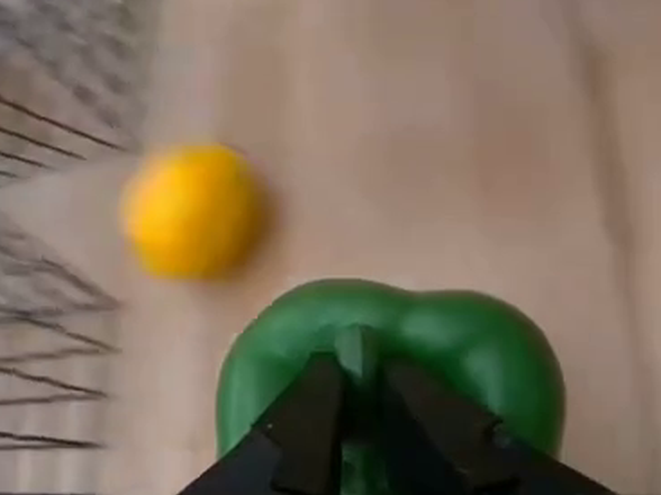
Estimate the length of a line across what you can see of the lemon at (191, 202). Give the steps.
Real size ≈ 6.2 cm
Edge pixels: (191, 146), (191, 278)
Apparent size = 278 - 146 = 132 px
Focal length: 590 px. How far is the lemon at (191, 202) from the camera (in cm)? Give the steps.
Depth = focal length × real size / apparent size = 590 × 6.2 / 132 = 27.7 cm
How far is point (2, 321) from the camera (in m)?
0.360
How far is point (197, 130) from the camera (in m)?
0.340
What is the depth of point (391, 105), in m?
0.291
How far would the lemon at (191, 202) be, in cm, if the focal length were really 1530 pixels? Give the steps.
Depth = focal length × real size / apparent size = 1530 × 6.2 / 132 = 71.9 cm
